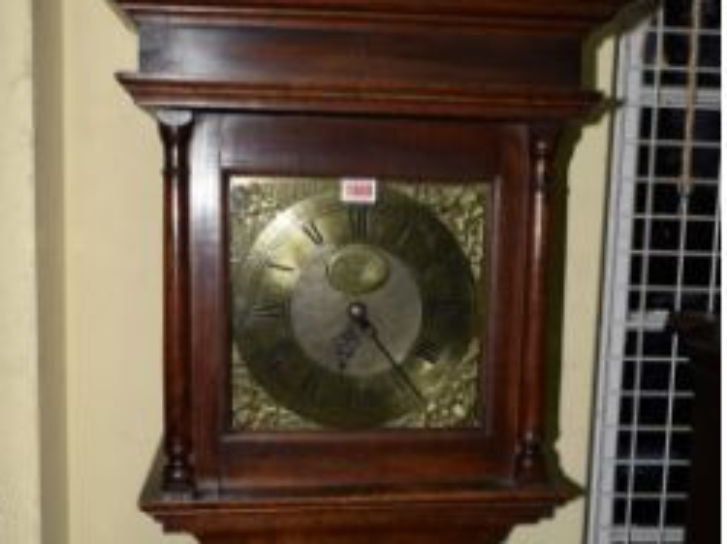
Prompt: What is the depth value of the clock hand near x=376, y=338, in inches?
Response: Approximately 37.6 inches

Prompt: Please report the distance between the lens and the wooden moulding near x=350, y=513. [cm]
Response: Approximately 94.8 centimeters

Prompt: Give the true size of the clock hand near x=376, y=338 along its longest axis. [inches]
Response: Approximately 4.9 inches

